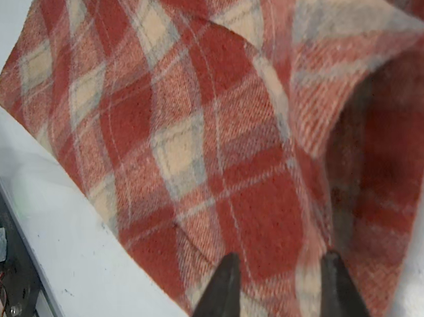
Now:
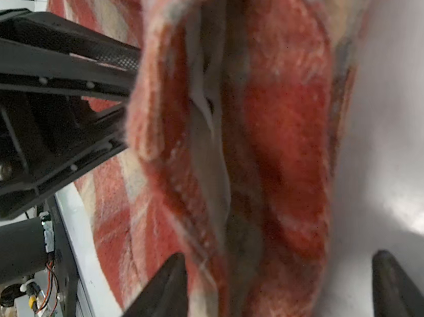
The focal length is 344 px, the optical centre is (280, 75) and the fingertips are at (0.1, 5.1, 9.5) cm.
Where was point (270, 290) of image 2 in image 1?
[365, 258]
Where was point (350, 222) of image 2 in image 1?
out of view
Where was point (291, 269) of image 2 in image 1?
[385, 241]
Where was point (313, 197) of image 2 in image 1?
[416, 188]
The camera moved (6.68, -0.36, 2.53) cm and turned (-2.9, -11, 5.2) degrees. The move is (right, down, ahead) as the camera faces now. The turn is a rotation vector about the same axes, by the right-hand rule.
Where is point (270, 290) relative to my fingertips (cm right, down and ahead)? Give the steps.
In image 1: (365, 258)
Lens distortion: small
Corrected for the turn = (365, 258) rotated by (2.9, 11, -5.2) degrees = (453, 237)
Disparity in x = 453 - 270 = 183 px
Pixels from centre = 453 - 280 = 173 px
Depth = (focal length * move right - pixels from centre * move ahead) / disparity = (344 * 6.68 - 173 * 2.53) / 183 = (2297.92 - 437.69) / 183 = 1860.23 / 183 = 10.2 cm
Right of the camera ~ -0.3 cm
Down from the camera ~ 6.0 cm
From the fingertips = (right, down, depth) - fingertips = (-0.3, 6.0, 10.2) - (0.1, 5.1, 9.5) = (-0.4, 0.9, 0.7) cm
Between the fingers? maybe
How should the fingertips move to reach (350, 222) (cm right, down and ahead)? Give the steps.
In image 1: out of view, so can't triangulate
Estimated depth ~ 10.4 cm
Right of the camera ~ 2.1 cm
Down from the camera ~ 4.2 cm
From the fingertips = (right, down, depth) - fingertips = (2.1, 4.2, 10.4) - (0.1, 5.1, 9.5) = (2.0, -0.9, 0.9) cm
Between the fingers? maybe
